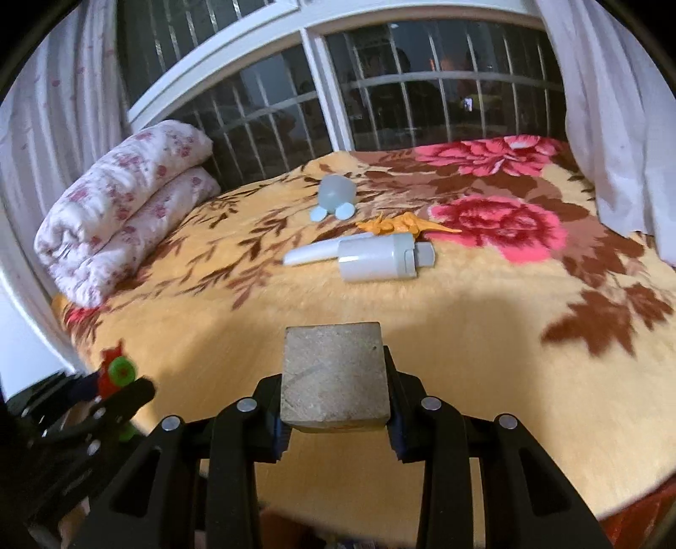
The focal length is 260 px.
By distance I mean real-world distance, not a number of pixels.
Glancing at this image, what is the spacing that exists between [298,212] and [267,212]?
3.64 inches

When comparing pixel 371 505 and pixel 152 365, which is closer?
pixel 371 505

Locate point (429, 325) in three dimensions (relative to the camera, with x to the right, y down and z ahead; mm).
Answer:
(72, 26, 201)

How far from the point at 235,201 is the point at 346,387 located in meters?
0.66

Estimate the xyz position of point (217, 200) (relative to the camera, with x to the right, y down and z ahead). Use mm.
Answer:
(-354, -267, 658)

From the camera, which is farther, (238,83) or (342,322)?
(238,83)

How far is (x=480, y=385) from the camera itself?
0.14m

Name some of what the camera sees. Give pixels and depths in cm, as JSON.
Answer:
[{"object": "tan block", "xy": [336, 380], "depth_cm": 8.3}]

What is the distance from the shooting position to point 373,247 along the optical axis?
0.25 meters

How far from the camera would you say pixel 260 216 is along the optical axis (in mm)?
482

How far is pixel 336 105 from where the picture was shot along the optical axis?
1.738 feet

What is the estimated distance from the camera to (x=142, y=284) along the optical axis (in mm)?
429

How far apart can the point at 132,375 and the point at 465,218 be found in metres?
0.40

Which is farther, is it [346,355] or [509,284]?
[509,284]

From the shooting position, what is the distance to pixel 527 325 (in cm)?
16.4

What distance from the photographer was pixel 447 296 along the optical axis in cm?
22.7

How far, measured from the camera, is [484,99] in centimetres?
48.6

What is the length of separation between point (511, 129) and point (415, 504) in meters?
0.85
